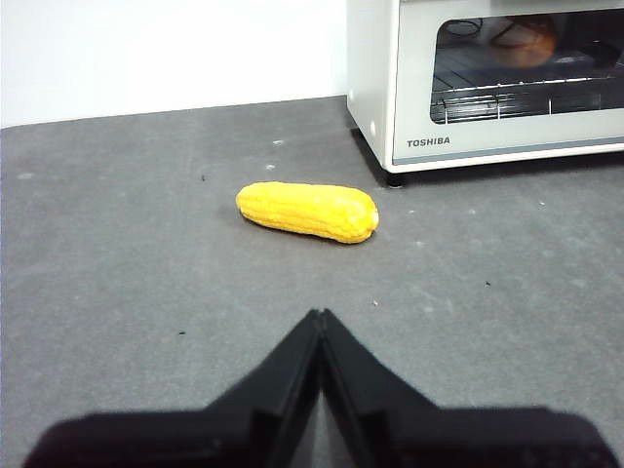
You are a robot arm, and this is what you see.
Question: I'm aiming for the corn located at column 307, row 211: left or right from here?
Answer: The answer is left.

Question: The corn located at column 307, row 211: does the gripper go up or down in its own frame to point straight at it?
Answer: Go down.

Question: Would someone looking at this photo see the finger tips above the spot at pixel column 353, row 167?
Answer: No.

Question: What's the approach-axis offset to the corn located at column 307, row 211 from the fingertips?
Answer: That'd be 24.3 cm.

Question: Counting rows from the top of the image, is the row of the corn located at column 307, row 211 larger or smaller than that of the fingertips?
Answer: The row number is smaller for the corn located at column 307, row 211.

